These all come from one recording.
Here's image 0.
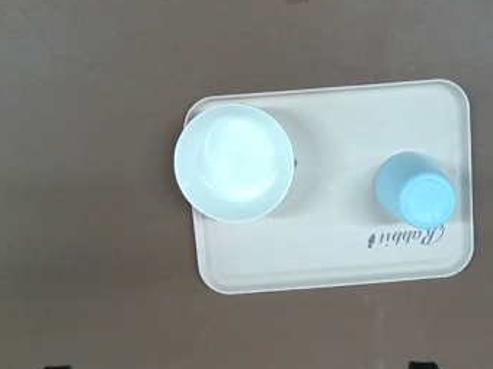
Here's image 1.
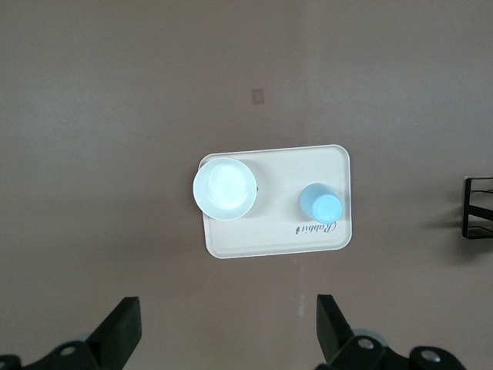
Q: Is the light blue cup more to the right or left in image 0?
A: right
